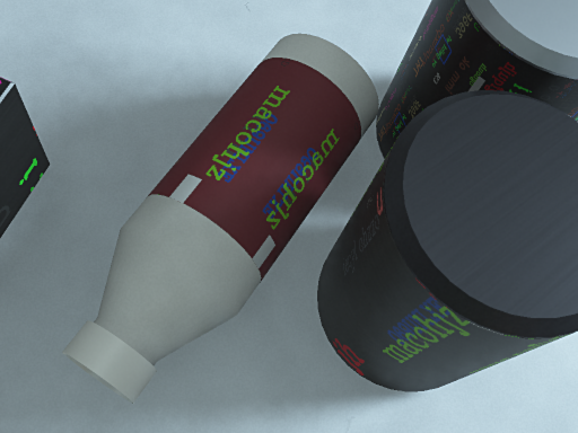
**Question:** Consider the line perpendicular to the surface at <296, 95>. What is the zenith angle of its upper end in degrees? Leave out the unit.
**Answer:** 1

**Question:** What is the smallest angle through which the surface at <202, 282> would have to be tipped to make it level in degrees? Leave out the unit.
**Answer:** 38

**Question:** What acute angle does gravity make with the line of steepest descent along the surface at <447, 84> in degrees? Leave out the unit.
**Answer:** 0

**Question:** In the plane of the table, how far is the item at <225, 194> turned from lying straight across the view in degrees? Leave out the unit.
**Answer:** 57

